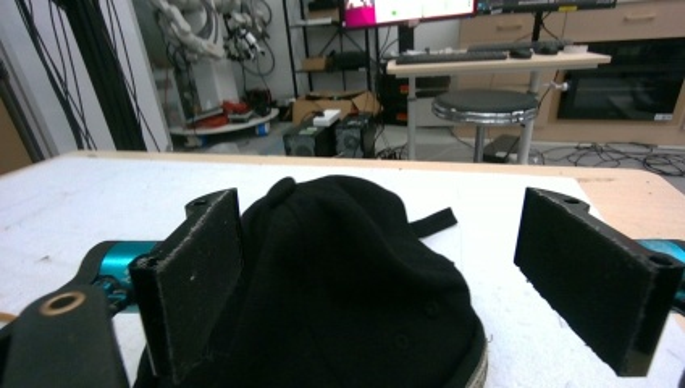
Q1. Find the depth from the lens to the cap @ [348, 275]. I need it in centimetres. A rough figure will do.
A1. Roughly 16 cm.

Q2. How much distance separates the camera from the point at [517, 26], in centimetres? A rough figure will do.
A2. Looks like 221 cm.

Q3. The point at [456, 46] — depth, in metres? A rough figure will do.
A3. 2.54 m.

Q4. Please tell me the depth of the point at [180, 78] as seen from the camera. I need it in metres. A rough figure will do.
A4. That's 3.00 m.

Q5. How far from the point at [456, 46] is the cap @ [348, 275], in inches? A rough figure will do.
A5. approx 108 in

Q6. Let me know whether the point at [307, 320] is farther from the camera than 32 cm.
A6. No.

